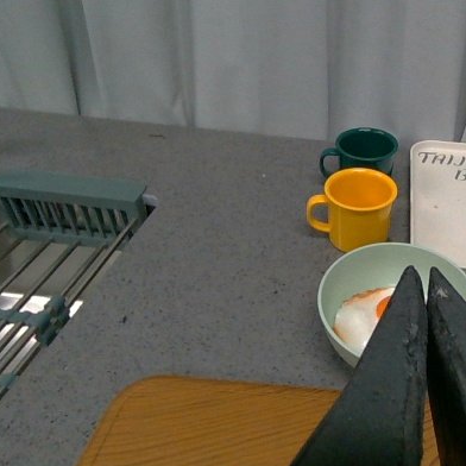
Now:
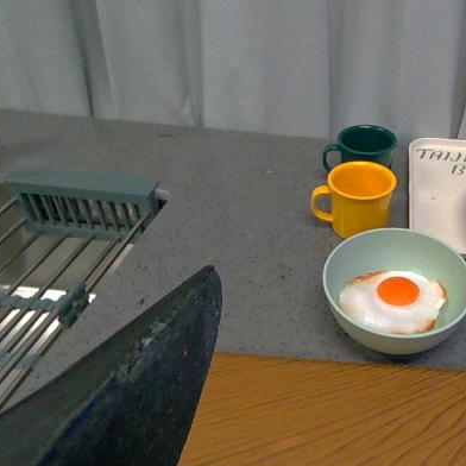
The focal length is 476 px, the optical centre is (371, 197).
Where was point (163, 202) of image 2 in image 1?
[151, 208]
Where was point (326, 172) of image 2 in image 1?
[323, 178]
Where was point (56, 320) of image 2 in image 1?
[33, 337]
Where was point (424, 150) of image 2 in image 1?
[427, 153]
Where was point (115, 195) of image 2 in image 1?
[101, 201]
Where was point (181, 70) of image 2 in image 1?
[172, 67]
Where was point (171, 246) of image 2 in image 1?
[158, 258]
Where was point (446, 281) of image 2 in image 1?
hidden
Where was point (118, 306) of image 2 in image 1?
[98, 324]
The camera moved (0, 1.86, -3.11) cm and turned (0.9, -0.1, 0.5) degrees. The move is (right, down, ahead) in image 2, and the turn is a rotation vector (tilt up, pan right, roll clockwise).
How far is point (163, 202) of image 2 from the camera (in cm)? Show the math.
In image 1: (151, 208)
Lens distortion: small
Corrected for the turn = (151, 208) rotated by (-0.9, 0.1, -0.5) degrees = (152, 217)
Shift in y = 217 - 202 = 15 px
Pixels from centre = 217 - 197 = 20 px
Depth = (focal length × move down - pixels from centre × move ahead) / shift = (476 × 1.86 - 20 × (-3.11)) / 15 = (885.36 - (-62.2)) / 15 = 947.56 / 15 = 63.2 cm
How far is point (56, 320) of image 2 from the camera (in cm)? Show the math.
In image 1: (33, 337)
Lens distortion: too large to triangulate
Estimated depth ≈ 50.2 cm
